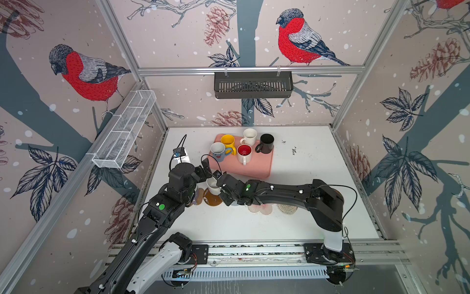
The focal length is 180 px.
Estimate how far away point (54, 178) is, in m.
0.55
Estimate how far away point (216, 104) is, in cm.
114.8
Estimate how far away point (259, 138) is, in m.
1.05
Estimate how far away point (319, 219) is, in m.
0.47
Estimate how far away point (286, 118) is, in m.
1.23
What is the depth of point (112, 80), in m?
0.80
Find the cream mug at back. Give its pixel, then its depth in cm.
(250, 134), 109.7 cm
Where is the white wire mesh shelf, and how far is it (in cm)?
(112, 152), 70.9 cm
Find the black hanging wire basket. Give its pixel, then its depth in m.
(228, 85), 0.963 m
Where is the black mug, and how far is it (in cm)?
(265, 145), 104.3 cm
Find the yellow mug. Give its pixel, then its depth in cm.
(229, 140), 105.9 cm
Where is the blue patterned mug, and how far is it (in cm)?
(218, 157), 98.4 cm
